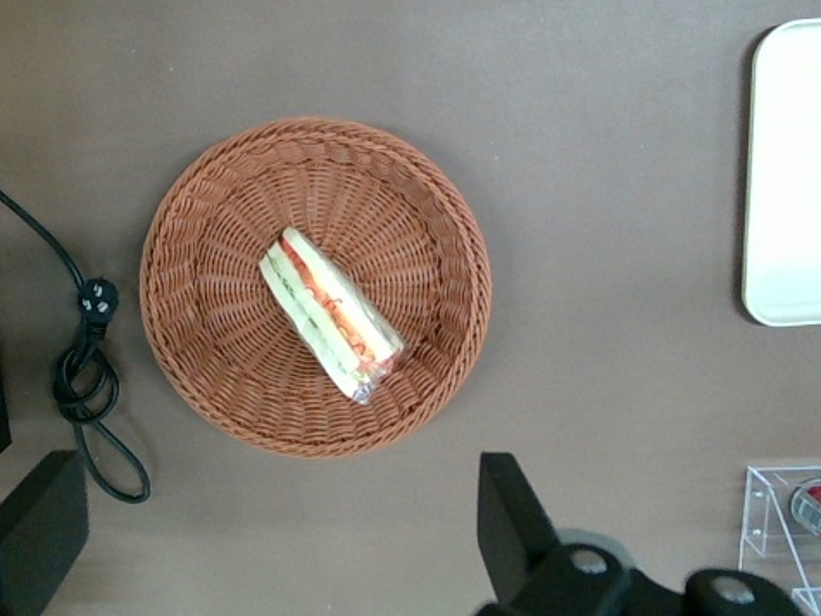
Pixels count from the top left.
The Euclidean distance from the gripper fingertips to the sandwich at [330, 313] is 359 mm.
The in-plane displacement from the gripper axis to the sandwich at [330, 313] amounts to 8 mm to the right and 58 mm down.
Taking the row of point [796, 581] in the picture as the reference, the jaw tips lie above it.
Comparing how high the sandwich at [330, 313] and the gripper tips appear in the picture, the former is higher.
